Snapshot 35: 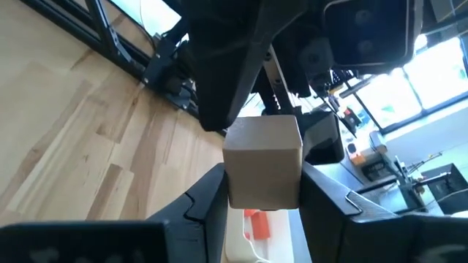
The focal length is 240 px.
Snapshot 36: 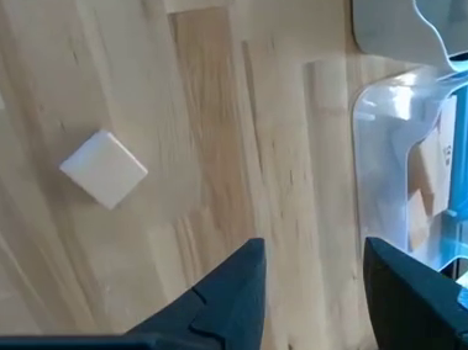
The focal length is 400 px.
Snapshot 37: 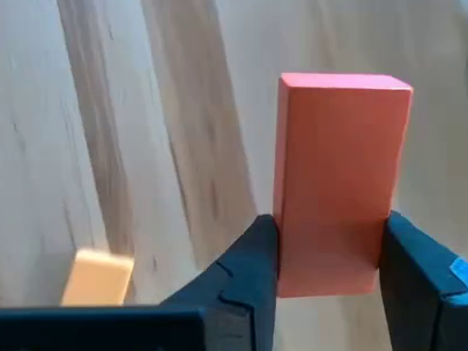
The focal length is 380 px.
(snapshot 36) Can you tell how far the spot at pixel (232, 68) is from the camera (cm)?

26cm, roughly.

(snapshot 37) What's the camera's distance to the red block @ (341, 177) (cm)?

Looks like 8cm.

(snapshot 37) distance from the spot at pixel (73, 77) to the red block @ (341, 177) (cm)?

Looks like 19cm.

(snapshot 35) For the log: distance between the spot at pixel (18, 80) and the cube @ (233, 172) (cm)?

They're about 44cm apart.

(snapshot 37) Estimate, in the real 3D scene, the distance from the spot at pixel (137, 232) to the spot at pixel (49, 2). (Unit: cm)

Around 14cm, point to point.

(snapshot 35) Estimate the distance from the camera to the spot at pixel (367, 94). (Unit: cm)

Depth: 496cm.

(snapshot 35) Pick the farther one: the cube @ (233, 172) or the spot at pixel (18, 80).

The spot at pixel (18, 80) sits farther back.

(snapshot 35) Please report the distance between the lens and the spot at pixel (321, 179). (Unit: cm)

The depth is 9cm.

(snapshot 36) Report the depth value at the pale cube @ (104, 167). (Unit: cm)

Roughly 22cm.

